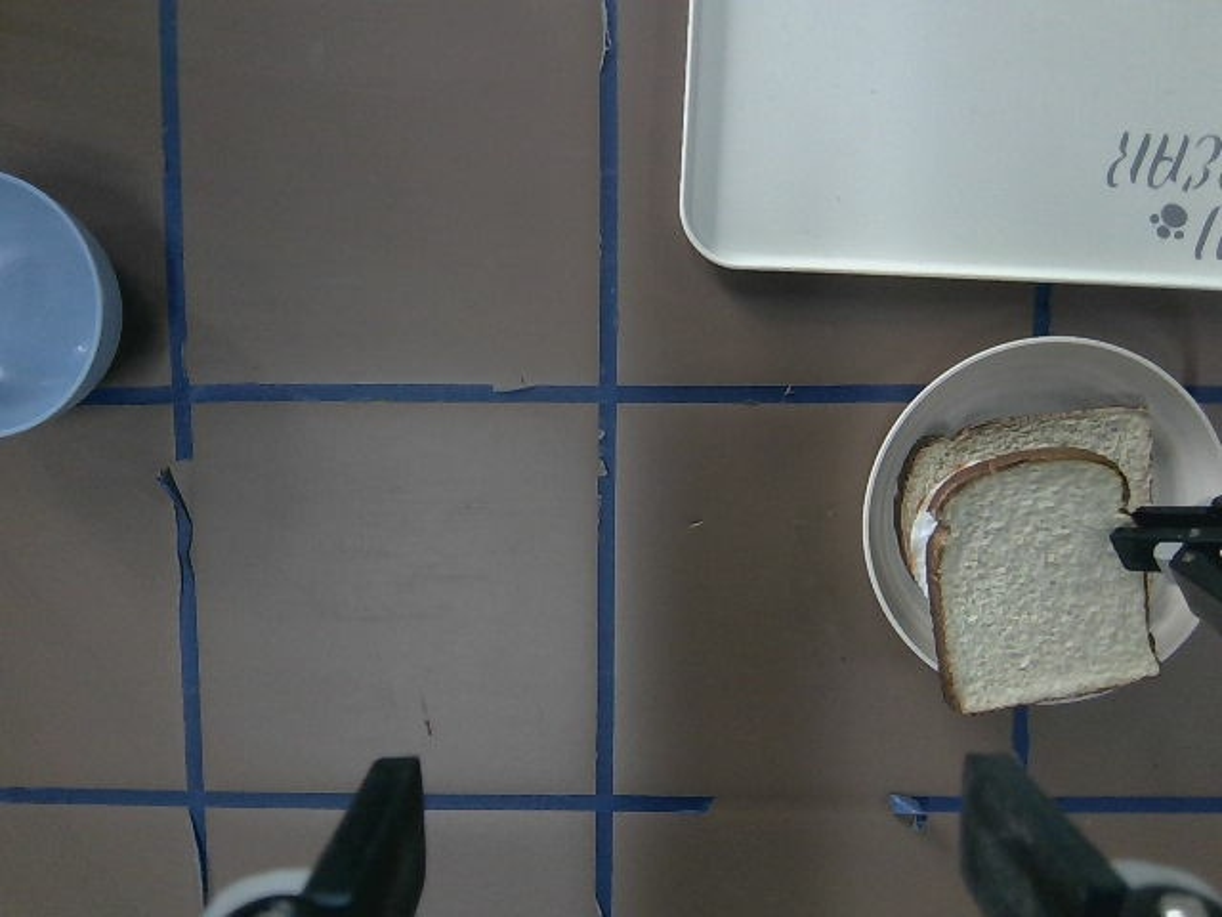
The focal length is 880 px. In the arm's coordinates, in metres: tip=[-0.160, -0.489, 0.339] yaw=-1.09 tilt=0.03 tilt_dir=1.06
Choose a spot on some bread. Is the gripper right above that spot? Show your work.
Bread: pixel (1041, 612)
Spot straight below the gripper: (648, 512)
Gap right in the picture ≈ 0.204 m
Gap up in the picture ≈ -0.047 m
Picture right, in the arm's axes = (cos(yaw), sin(yaw)) = (cos(-1.09), sin(-1.09)) = (0.462, -0.887)
Picture up, in the arm's axes = (-sin(yaw), cos(yaw)) = (0.887, 0.462)
Move = gap right × picture right + gap up × picture up = 0.204 × (0.462, -0.887) + (-0.047) × (0.887, 0.462) = (0.053, -0.203) m
New position = tip + move = (-0.160, -0.489) + (0.053, -0.203) = (-0.107, -0.692) m
Distance to move = √(0.053² + (-0.203)²) = 0.210 m
Lined up (within 0.02 m)? 0.210 ≥ 0.02, so no
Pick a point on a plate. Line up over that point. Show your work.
Plate: pixel (888, 535)
Spot straight below the gripper: (648, 512)
Gap right in the picture ≈ 0.135 m
Gap up in the picture ≈ -0.013 m
Picture right, in the arm's axes = (cos(yaw), sin(yaw)) = (cos(-1.09), sin(-1.09)) = (0.462, -0.887)
Picture up, in the arm's axes = (-sin(yaw), cos(yaw)) = (0.887, 0.462)
Move = gap right × picture right + gap up × picture up = 0.135 × (0.462, -0.887) + (-0.013) × (0.887, 0.462) = (0.051, -0.126) m
New position = tip + move = (-0.160, -0.489) + (0.051, -0.126) = (-0.109, -0.615) m
Distance to move = √(0.051² + (-0.126)²) = 0.136 m
Lined up already (within 0.02 m)? 0.136 ≥ 0.02, so no
